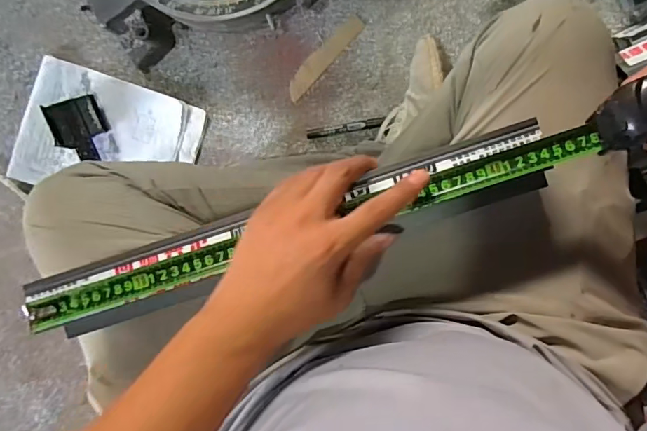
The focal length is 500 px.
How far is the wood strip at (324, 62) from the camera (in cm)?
75.6
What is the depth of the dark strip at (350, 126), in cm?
75.5
